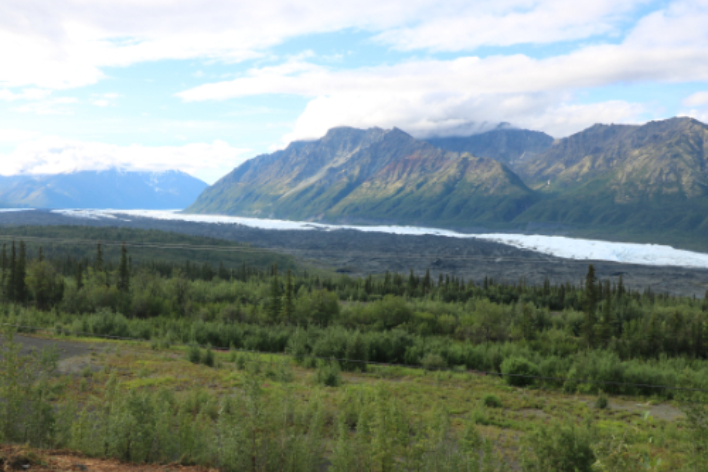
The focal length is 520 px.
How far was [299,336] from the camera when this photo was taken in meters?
42.5

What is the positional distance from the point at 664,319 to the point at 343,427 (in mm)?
54937

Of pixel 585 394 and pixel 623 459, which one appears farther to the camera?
pixel 585 394

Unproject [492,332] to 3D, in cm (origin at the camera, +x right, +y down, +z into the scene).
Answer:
(1303, 924, 5003)

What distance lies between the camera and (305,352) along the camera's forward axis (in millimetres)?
41393

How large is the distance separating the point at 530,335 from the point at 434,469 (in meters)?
38.1

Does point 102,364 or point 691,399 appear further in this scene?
point 102,364

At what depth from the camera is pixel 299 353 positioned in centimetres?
4065

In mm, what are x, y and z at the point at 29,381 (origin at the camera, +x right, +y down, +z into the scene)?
(-9184, 4133, 14121)

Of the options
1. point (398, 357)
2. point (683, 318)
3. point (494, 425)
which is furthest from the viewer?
point (683, 318)

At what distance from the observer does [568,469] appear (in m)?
13.6

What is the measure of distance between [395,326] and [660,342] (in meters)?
22.6

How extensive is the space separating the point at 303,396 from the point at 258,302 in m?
33.8

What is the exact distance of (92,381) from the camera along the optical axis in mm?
27339

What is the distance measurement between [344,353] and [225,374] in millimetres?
11044

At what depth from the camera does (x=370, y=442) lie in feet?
44.7

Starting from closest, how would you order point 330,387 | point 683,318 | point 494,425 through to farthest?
point 494,425, point 330,387, point 683,318

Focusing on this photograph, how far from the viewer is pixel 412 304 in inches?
2422

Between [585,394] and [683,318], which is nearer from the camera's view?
[585,394]

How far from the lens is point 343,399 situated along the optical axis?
65.6 ft

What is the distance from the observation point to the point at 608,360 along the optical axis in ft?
122

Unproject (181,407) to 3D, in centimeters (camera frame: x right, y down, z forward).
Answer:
(-556, 554, 1634)

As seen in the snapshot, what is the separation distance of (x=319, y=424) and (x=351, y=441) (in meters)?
1.21
